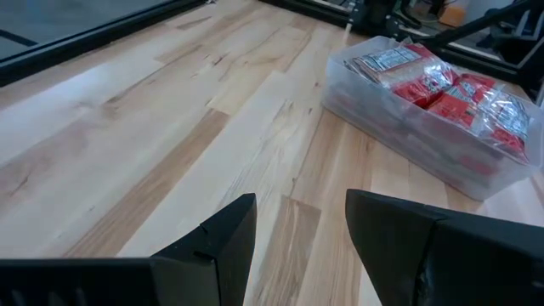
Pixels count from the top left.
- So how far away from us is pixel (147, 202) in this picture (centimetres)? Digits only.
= 24.7
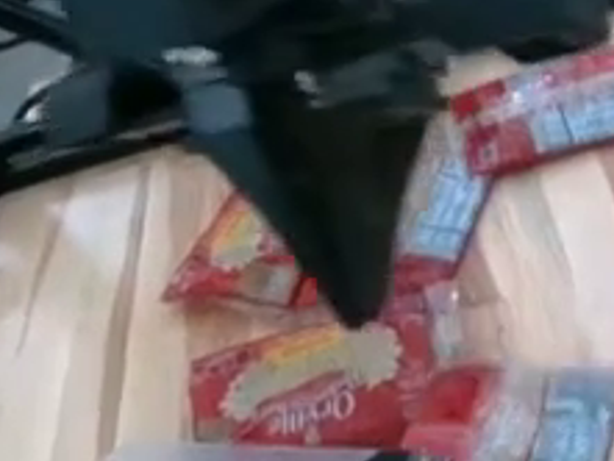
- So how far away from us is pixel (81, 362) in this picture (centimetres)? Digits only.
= 67.0
